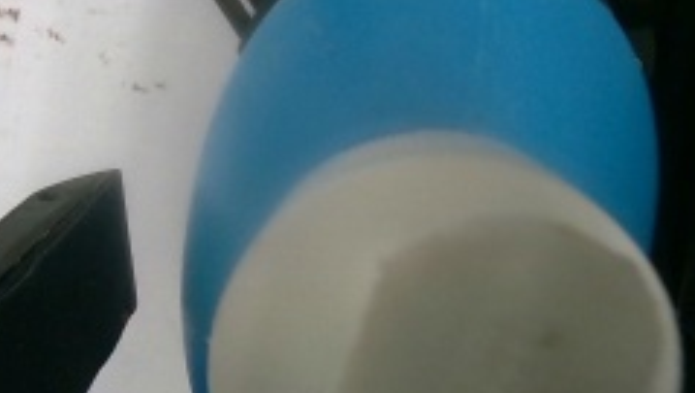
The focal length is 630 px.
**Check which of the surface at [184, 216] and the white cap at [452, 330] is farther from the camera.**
The surface at [184, 216].

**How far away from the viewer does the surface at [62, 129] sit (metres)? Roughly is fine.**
Approx. 0.29m.

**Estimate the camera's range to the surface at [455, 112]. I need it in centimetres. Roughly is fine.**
Approx. 8cm.

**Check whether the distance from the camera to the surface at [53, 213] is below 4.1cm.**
No.

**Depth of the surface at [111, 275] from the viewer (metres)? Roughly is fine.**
Approx. 0.11m.

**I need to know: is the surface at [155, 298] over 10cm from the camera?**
Yes.

